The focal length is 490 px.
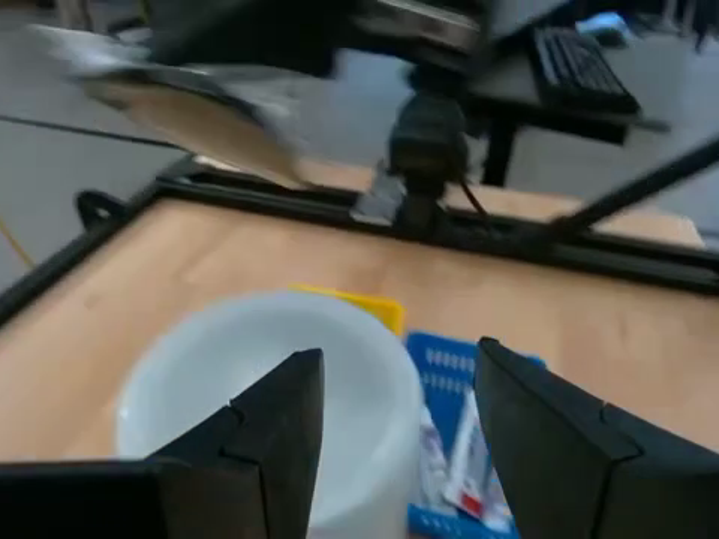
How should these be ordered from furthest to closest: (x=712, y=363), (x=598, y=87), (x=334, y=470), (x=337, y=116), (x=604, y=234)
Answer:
1. (x=337, y=116)
2. (x=598, y=87)
3. (x=604, y=234)
4. (x=712, y=363)
5. (x=334, y=470)

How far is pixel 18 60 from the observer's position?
4.04 metres

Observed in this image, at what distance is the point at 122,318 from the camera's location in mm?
495

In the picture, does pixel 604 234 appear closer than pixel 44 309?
No

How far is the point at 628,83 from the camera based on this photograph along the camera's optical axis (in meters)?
0.90

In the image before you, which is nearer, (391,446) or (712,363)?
(391,446)

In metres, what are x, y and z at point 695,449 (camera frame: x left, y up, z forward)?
(-0.043, -0.023, 0.062)

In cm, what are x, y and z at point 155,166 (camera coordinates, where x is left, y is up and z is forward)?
(111.4, 55.8, 261.9)

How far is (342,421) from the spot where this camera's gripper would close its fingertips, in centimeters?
6.0

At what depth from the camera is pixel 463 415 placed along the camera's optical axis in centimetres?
38.9

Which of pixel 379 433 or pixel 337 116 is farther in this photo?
pixel 337 116

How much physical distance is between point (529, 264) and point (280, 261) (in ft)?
0.97

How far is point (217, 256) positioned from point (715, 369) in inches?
20.95

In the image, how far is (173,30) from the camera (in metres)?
0.17

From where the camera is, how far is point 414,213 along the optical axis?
0.60 metres

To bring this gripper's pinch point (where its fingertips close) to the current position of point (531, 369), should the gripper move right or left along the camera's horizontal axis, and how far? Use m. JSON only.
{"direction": "right", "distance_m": 0.023}

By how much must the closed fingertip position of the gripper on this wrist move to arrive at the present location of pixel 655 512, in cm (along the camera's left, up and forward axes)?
(-2.4, -0.6, -5.8)

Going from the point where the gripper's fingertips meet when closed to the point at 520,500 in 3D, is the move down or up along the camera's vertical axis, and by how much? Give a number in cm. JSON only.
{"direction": "down", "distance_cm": 2.0}

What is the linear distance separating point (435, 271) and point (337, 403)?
41.4 cm

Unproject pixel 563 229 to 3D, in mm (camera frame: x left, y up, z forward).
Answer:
(-231, 45, 553)

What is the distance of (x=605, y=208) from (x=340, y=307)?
1.393ft

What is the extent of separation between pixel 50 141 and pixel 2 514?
341.9 cm

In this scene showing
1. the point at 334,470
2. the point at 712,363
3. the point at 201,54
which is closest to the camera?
the point at 334,470

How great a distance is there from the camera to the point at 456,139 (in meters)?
0.53

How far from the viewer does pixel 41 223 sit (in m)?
2.14

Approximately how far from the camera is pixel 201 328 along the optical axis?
0.19m

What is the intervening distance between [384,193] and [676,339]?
1.232ft
